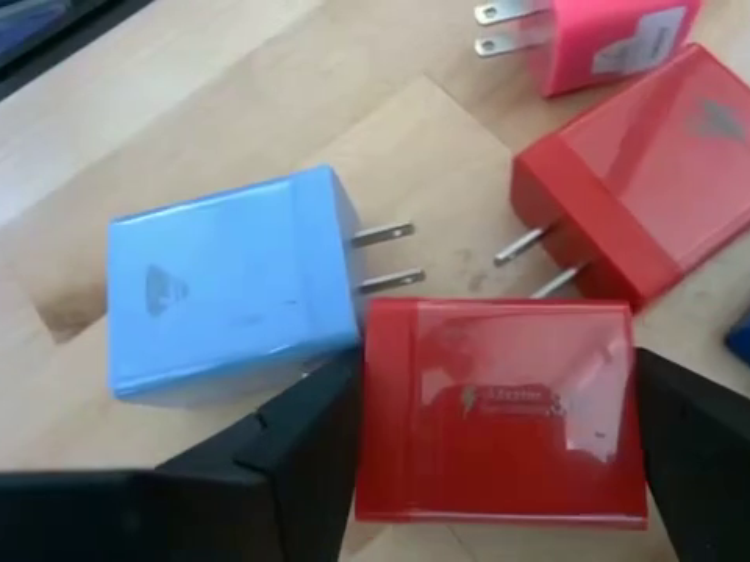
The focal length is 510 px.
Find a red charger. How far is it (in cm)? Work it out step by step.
Position in the image: (497, 409)
Endpoints: (501, 522), (506, 300)
Size in pixels = √((506 − 501)² + (522 − 300)²) = 222 px
Real size ≈ 4.1 cm
Depth = focal length × real size / size in pixels = 510 × 4.1 / 222 = 9.4 cm
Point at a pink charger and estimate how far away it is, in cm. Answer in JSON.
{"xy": [607, 35], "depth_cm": 12.8}
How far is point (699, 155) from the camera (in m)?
0.112
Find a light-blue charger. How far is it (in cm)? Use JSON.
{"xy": [232, 281], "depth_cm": 10.8}
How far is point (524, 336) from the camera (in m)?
0.099
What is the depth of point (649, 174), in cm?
11.1
